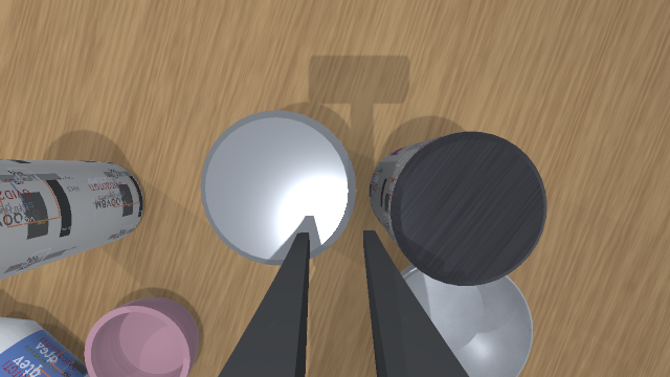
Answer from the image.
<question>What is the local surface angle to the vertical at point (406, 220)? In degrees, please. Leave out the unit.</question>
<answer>89</answer>
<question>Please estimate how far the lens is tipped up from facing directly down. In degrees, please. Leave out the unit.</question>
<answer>4</answer>
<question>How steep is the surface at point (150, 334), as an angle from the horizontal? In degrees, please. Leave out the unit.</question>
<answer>0</answer>
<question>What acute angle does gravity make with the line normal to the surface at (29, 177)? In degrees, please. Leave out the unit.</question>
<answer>90</answer>
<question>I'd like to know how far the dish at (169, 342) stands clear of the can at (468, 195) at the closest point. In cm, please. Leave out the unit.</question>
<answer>17.1</answer>
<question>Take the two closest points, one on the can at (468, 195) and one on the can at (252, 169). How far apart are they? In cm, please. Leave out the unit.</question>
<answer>1.7</answer>
